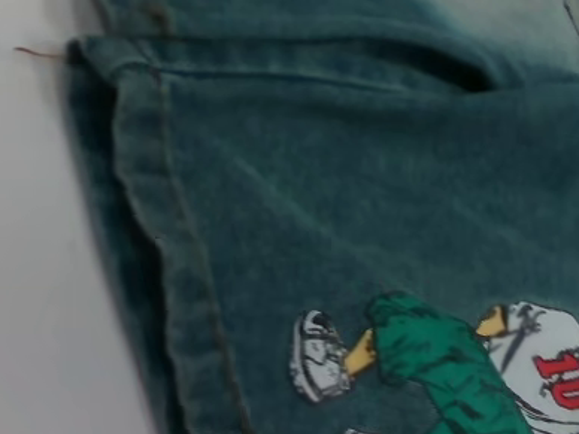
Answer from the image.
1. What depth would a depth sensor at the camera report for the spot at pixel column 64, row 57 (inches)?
9.3
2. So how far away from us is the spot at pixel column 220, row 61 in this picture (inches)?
10.0
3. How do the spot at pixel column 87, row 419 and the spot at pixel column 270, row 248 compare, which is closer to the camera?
spot at pixel column 87, row 419
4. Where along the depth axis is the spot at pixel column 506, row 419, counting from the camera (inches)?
10.0
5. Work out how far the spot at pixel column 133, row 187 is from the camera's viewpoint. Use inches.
8.7
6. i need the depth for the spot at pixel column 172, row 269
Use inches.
8.5
